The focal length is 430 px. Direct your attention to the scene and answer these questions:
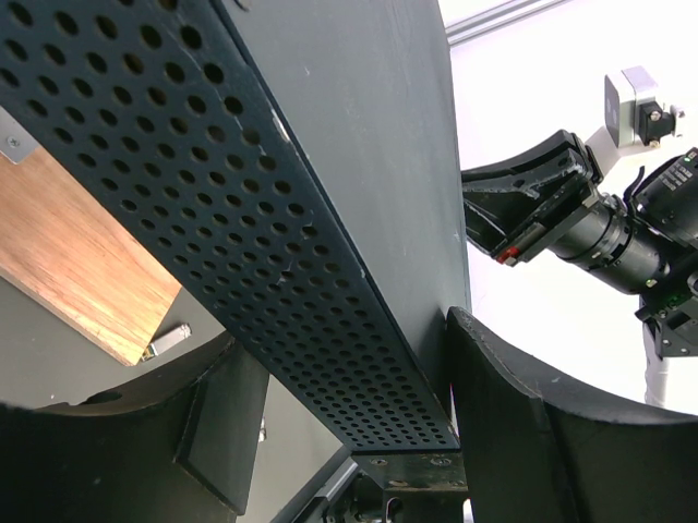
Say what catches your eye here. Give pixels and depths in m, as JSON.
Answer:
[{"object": "wooden square", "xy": [76, 263], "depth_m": 0.338}]

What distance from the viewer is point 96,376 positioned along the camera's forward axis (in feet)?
1.135

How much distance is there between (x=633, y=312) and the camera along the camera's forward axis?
2.535 ft

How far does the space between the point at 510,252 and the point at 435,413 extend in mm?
243

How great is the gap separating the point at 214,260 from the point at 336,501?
2.057 feet

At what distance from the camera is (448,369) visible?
0.457ft

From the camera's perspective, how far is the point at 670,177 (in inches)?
12.35

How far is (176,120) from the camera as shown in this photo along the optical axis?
2.52 inches

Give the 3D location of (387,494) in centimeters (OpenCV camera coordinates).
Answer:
(1.4, 9.9, 18.1)

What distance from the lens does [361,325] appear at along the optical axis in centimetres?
9.7

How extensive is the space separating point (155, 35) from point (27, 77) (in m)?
0.023

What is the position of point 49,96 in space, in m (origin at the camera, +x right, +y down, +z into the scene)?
(-0.046, -0.025, 0.064)

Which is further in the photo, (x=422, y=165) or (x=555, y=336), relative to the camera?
(x=555, y=336)

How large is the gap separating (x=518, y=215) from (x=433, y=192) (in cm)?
18.5

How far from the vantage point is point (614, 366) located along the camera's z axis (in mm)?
784

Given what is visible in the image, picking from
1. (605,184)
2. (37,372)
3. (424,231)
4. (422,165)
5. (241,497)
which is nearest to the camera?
(241,497)

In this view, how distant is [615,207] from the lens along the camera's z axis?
0.332 metres

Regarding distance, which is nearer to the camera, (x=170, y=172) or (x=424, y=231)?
(x=170, y=172)
